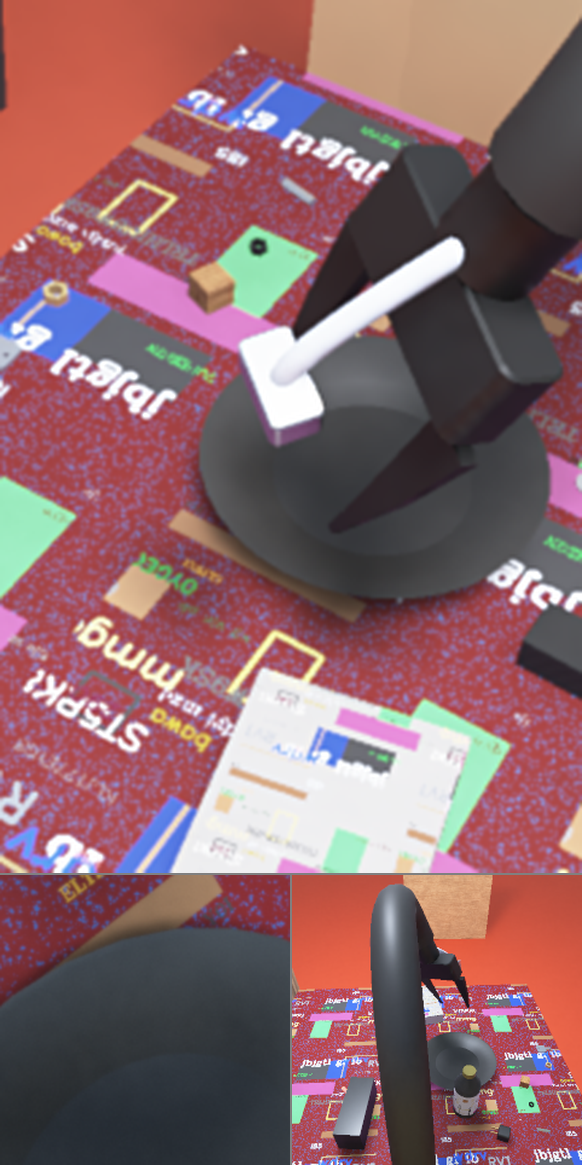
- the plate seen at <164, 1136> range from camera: 25.3 cm.
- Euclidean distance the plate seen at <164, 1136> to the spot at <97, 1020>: 5.8 cm.
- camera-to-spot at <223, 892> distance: 24.7 cm.
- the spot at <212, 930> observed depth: 22.3 cm.
